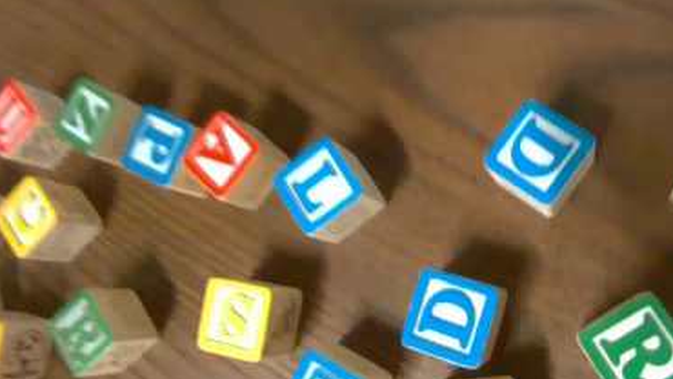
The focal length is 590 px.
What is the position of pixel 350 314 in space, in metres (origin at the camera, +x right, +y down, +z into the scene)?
(0.007, 0.055, 0.259)

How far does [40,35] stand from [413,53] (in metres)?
0.23

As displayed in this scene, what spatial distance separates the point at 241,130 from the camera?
0.859ft

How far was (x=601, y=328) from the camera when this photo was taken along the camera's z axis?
7.50 inches

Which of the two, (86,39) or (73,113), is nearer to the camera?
(73,113)

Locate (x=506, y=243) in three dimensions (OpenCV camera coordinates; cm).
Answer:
(7.1, 2.2, 23.8)

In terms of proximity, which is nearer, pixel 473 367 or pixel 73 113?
pixel 473 367

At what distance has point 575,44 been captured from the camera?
0.793ft

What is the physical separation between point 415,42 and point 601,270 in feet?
0.42

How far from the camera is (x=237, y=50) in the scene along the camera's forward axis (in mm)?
309

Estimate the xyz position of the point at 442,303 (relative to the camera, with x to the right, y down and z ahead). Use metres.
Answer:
(0.040, 0.042, 0.214)

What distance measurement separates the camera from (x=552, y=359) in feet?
0.73

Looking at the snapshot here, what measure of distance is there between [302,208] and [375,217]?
0.04 meters

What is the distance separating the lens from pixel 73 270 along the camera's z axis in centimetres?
32.4

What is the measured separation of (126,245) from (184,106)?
7.7cm

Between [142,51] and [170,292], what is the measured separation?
0.13 m

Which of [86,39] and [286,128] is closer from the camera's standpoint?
[286,128]

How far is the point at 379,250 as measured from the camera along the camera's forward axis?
0.850 feet

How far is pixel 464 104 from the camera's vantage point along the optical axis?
0.840 ft

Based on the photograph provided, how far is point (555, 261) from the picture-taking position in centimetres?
22.9

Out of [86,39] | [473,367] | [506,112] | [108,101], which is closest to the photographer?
[473,367]

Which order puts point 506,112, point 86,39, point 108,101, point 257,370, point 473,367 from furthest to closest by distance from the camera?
1. point 86,39
2. point 108,101
3. point 257,370
4. point 506,112
5. point 473,367
